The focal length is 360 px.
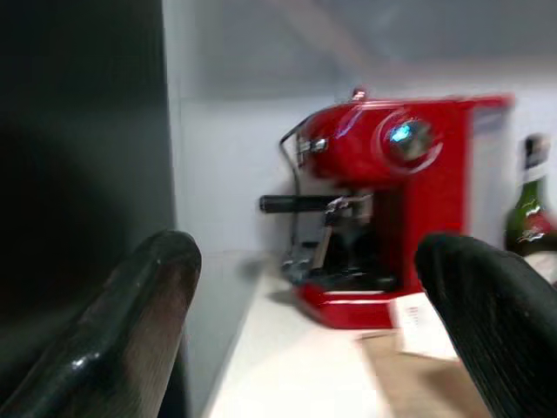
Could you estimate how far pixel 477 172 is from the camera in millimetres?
414

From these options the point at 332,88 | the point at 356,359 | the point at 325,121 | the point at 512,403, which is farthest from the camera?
the point at 332,88

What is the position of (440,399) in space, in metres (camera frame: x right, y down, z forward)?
(0.132, 0.157, 0.296)

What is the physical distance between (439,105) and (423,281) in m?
0.358

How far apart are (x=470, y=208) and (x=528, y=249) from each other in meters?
0.190

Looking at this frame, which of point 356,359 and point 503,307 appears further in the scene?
point 356,359

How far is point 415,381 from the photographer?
1.054ft

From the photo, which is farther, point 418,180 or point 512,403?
point 418,180

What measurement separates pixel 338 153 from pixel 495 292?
357 millimetres

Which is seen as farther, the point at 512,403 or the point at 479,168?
the point at 479,168

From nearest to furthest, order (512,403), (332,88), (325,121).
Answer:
1. (512,403)
2. (325,121)
3. (332,88)

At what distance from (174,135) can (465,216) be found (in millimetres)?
489

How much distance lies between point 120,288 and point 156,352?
15 millimetres

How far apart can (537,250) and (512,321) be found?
56.7cm

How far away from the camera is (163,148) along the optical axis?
0.610 m

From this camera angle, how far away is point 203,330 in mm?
676

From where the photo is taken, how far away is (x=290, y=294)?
548mm

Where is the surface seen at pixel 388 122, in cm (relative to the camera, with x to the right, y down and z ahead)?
(12.0, -10.1, 40.2)

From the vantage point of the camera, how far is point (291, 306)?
0.504 meters

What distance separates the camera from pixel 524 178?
1.794 feet

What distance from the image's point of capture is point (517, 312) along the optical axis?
0.063 metres

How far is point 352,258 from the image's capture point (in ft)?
1.874

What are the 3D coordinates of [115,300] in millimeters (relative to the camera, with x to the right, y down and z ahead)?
(-30, 16, 64)
